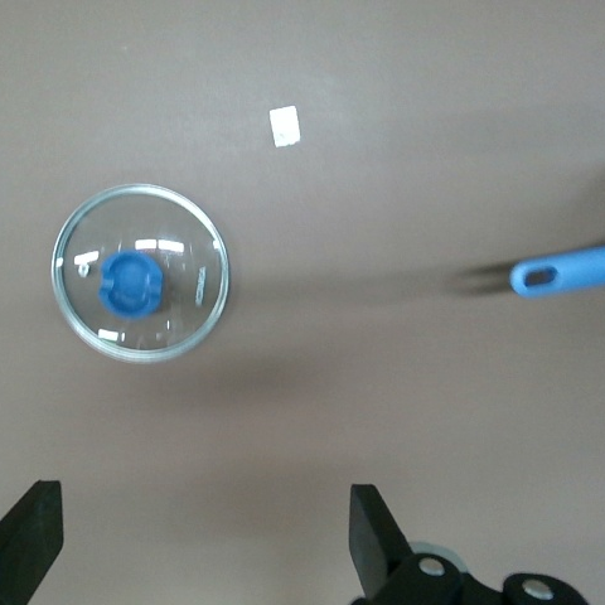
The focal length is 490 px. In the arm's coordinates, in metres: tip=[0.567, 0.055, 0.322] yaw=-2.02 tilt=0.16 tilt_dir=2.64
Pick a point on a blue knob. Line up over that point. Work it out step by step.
Blue knob: pixel (130, 293)
Where the gripper would land: (231, 289)
Offset right in the image ≈ -0.086 m
Offset up in the image ≈ 0.010 m
Image right, in the arm's axes = (cos(yaw), sin(yaw)) = (cos(-2.02), sin(-2.02)) = (-0.434, -0.901)
Image up, in the arm's axes = (-sin(yaw), cos(yaw)) = (0.901, -0.434)
Move = offset right × image right + offset up × image up = -0.086 × (-0.434, -0.901) + 0.010 × (0.901, -0.434) = (0.046, 0.073) m
Target = tip + move = (0.567, 0.055) + (0.046, 0.073) = (0.613, 0.128) m
Distance to move = √(0.046² + 0.073²) = 0.086 m
Lined up already (within 0.02 m)? 0.086 ≥ 0.02, so no
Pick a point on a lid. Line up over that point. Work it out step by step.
Lid: pixel (139, 264)
Where the gripper would land: (231, 289)
Offset right in the image ≈ -0.078 m
Offset up in the image ≈ 0.035 m
Image right, in the arm's axes = (cos(yaw), sin(yaw)) = (cos(-2.02), sin(-2.02)) = (-0.434, -0.901)
Image up, in the arm's axes = (-sin(yaw), cos(yaw)) = (0.901, -0.434)
Move = offset right × image right + offset up × image up = -0.078 × (-0.434, -0.901) + 0.035 × (0.901, -0.434) = (0.065, 0.055) m
Target = tip + move = (0.567, 0.055) + (0.065, 0.055) = (0.632, 0.110) m
Distance to move = √(0.065² + 0.055²) = 0.085 m
Lined up already (within 0.02 m)? 0.085 ≥ 0.02, so no
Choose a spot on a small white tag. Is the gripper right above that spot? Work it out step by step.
Small white tag: pixel (284, 122)
Where the gripper would land: (231, 289)
Offset right in the image ≈ 0.052 m
Offset up in the image ≈ 0.155 m
Image right, in the arm's axes = (cos(yaw), sin(yaw)) = (cos(-2.02), sin(-2.02)) = (-0.434, -0.901)
Image up, in the arm's axes = (-sin(yaw), cos(yaw)) = (0.901, -0.434)
Move = offset right × image right + offset up × image up = 0.052 × (-0.434, -0.901) + 0.155 × (0.901, -0.434) = (0.117, -0.114) m
Target = tip + move = (0.567, 0.055) + (0.117, -0.114) = (0.684, -0.059) m
Distance to move = √(0.117² + (-0.114)²) = 0.163 m
Lined up (within 0.02 m)? 0.163 ≥ 0.02, so no
